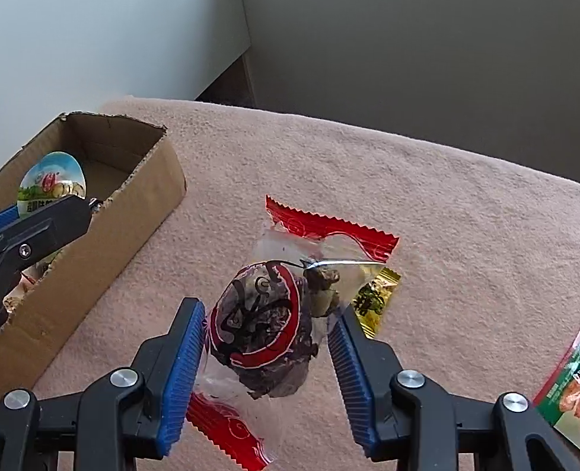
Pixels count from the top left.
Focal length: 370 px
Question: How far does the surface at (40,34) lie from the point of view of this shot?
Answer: It's 12.2 inches away.

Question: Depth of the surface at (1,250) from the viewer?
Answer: The camera is 3.6 inches from the surface at (1,250).

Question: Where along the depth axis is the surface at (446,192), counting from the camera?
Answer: It's 10.7 inches away.

